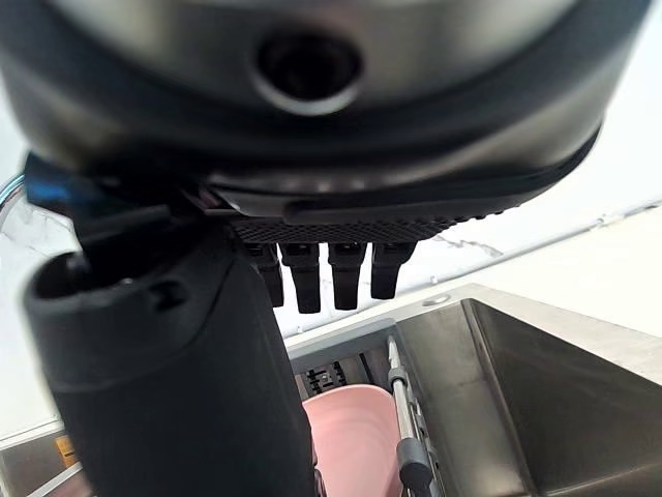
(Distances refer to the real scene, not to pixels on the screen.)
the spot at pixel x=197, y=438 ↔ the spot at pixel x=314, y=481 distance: 0.05m
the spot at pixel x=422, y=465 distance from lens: 0.11m
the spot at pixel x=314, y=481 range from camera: 0.08m
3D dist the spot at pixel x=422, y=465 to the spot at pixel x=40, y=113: 0.13m
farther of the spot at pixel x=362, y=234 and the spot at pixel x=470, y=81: the spot at pixel x=362, y=234
